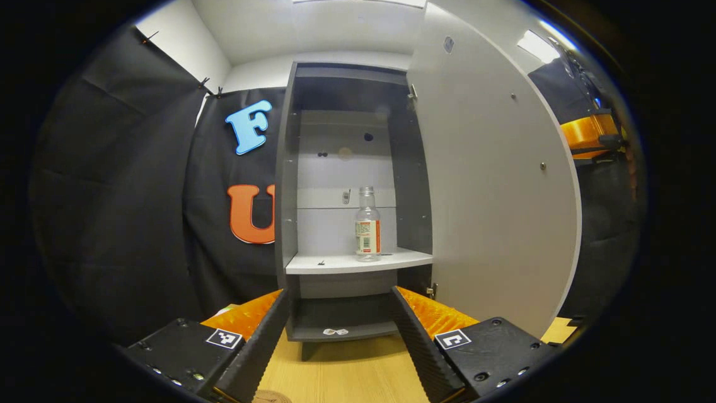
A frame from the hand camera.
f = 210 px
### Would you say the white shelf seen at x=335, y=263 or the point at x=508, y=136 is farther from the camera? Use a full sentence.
Depth comparison of the white shelf seen at x=335, y=263 and the point at x=508, y=136: the farther is the white shelf seen at x=335, y=263.

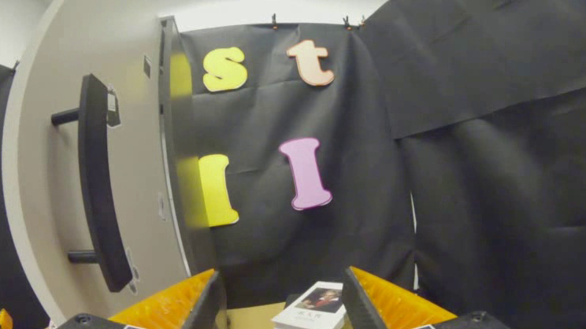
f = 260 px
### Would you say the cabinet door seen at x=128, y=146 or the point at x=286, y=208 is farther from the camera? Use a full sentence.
Depth comparison of the cabinet door seen at x=128, y=146 and the point at x=286, y=208: the farther is the point at x=286, y=208.

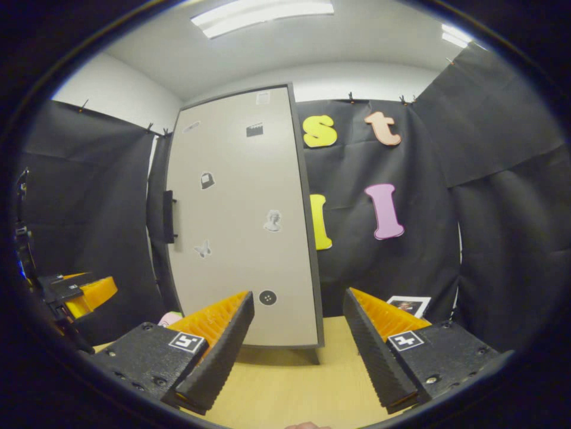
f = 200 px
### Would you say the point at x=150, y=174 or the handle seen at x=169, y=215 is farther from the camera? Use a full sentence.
Depth comparison of the point at x=150, y=174 and the handle seen at x=169, y=215: the farther is the point at x=150, y=174.

